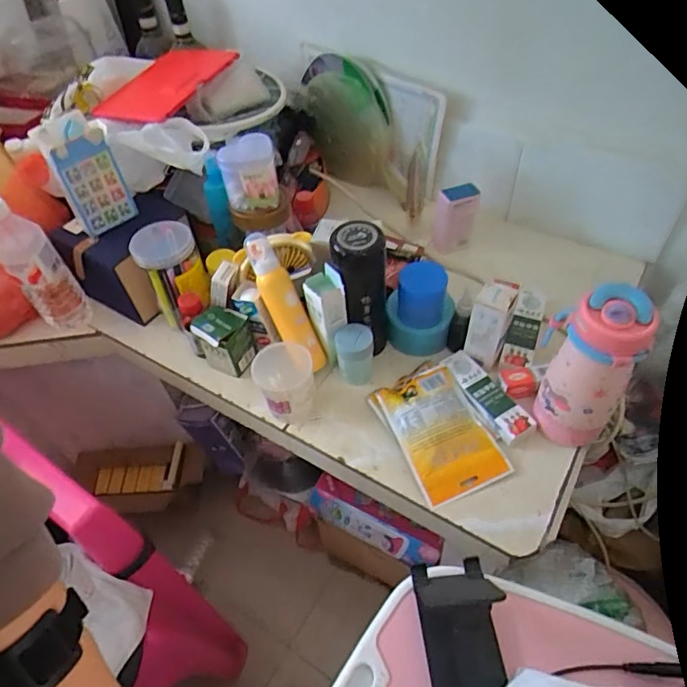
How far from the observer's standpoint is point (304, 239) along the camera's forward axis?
0.694 metres

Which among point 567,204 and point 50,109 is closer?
point 50,109

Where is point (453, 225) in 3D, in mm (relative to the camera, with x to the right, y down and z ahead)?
(178, -191, 821)

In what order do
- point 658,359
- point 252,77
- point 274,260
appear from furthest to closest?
point 252,77
point 658,359
point 274,260

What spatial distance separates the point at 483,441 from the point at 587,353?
17.9cm

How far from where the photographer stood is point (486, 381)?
2.186ft

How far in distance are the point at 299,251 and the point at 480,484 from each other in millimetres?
392

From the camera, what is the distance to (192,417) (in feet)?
3.346

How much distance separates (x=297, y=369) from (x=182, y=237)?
9.60 inches

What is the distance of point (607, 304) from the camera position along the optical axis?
50.0 centimetres

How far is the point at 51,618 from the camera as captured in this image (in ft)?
0.991

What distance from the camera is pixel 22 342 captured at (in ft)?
2.616

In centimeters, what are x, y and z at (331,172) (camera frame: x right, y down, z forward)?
(-2.2, -32.6, 96.9)

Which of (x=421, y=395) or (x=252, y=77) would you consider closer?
(x=421, y=395)

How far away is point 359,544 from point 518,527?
446mm

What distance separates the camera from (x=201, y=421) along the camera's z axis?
1.015m

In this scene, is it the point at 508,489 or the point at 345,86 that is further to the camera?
the point at 345,86

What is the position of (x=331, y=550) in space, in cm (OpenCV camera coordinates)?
(-2.4, 43.2, 106.0)

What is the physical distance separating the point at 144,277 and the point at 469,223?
51.2cm

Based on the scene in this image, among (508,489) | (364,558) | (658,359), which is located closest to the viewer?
(508,489)

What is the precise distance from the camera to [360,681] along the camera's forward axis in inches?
17.86

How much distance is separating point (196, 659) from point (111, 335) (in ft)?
1.792

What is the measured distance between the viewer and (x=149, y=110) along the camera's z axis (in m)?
0.828
